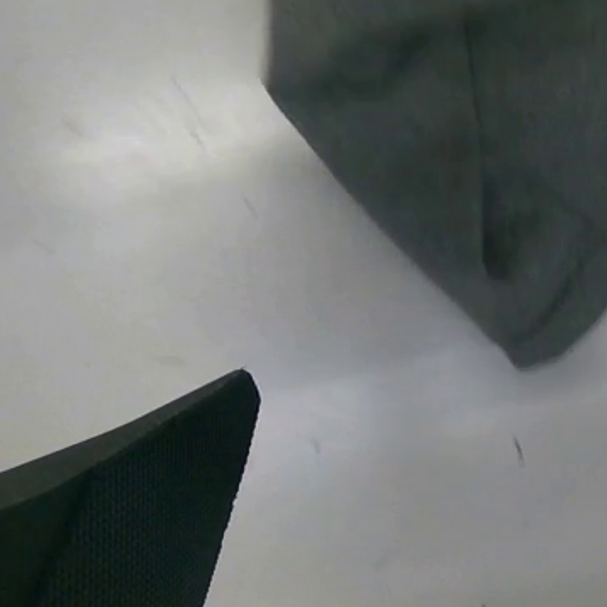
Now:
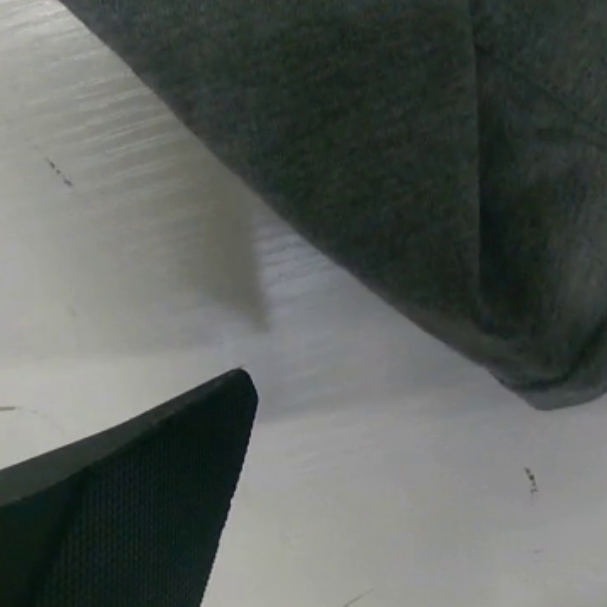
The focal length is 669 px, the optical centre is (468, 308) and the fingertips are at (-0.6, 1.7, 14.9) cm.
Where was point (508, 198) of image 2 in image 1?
[498, 222]
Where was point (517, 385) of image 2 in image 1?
[502, 338]
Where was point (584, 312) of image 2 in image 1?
[544, 294]
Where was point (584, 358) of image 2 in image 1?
[544, 322]
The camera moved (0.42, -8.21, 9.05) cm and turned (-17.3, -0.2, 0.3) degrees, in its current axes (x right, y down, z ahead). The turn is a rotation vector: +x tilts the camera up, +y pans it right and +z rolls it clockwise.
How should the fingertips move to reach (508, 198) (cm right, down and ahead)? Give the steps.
In image 1: (498, 222)
Lens distortion: small
Corrected for the turn = (498, 222) rotated by (17.3, 0.2, -0.3) degrees = (502, 1)
Shift in y = 1 - 198 = -197 px
Pixels from centre = 1 - 308 = -307 px
Depth = (focal length * move down - pixels from centre * move ahead) / shift = (669 * (-8.21) - (-307) * 9.05) / (-197) = (-5492.49 - (-2778.35)) / (-197) = -2714.14 / (-197) = 13.8 cm
Right of the camera = (x - centre x) * depth / focal length = (508 - 468) * 13.8 / 669 = 0.8 cm
Down from the camera = (y - centre y) * depth / focal length = (198 - 308) * 13.8 / 669 = -2.3 cm
From the fingertips = (right, down, depth) - fingertips = (0.8, -2.3, 13.8) - (-0.6, 1.7, 14.9) = (1.4, -4.0, -1.1) cm
Between the fingers? no
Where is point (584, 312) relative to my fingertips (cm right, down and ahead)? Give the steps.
In image 1: (544, 294)
Lens distortion: small
Corrected for the turn = (544, 294) rotated by (17.3, 0.2, -0.3) degrees = (550, 84)
Shift in y = 84 - 312 = -228 px
Pixels from centre = 84 - 308 = -224 px
Depth = (focal length * move down - pixels from centre * move ahead) / shift = (669 * (-8.21) - (-224) * 9.05) / (-228) = (-5492.49 - (-2027.2)) / (-228) = -3465.29 / (-228) = 15.2 cm
Right of the camera = (x - centre x) * depth / focal length = (584 - 468) * 15.2 / 669 = 2.6 cm
Down from the camera = (y - centre y) * depth / focal length = (312 - 308) * 15.2 / 669 = 0.1 cm
From the fingertips = (right, down, depth) - fingertips = (2.6, 0.1, 15.2) - (-0.6, 1.7, 14.9) = (3.2, -1.6, 0.3) cm
Between the fingers? maybe
